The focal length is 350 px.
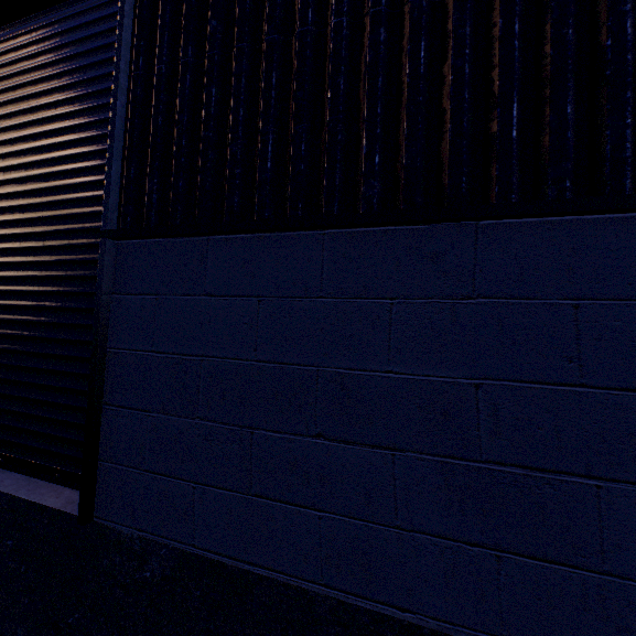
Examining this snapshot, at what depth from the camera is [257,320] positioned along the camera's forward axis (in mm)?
1603

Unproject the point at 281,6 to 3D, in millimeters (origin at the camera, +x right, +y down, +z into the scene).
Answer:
(-176, -1482, 1646)

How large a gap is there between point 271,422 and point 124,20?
91.0 inches

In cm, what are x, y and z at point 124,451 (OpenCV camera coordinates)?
(-101, 69, 180)

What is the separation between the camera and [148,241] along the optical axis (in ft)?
5.98

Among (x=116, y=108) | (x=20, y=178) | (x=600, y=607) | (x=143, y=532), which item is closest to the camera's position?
(x=600, y=607)

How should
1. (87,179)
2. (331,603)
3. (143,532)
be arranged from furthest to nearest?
1. (87,179)
2. (143,532)
3. (331,603)

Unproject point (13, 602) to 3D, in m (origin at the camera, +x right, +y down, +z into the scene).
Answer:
(-1.76, 1.64, 1.99)

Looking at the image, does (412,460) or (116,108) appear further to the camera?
(116,108)

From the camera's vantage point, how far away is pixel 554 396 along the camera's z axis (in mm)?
1242

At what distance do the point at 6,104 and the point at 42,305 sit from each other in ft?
5.42

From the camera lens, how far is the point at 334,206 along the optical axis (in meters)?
1.52

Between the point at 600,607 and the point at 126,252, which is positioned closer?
the point at 600,607

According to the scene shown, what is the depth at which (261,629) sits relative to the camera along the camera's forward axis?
1.52 metres

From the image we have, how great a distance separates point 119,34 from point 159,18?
24cm

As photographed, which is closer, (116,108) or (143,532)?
(143,532)

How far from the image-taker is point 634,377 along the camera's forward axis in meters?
1.18

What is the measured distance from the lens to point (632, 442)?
1.17m

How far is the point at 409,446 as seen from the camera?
1.38 metres

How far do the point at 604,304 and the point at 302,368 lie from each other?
43.2 inches

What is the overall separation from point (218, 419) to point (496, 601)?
4.11 ft

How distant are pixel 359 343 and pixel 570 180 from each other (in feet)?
3.08

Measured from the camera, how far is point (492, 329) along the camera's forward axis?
131 centimetres
